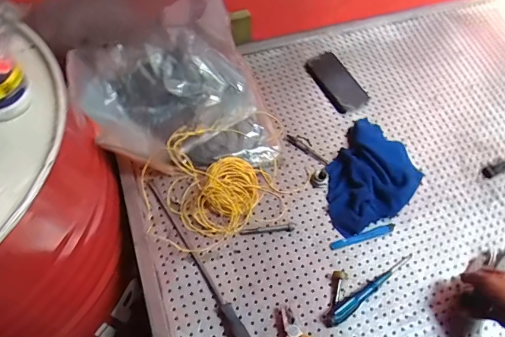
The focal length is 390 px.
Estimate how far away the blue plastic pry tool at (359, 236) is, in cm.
71.6
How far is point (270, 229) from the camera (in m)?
0.714
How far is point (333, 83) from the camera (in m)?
0.882
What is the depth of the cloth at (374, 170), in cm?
76.4
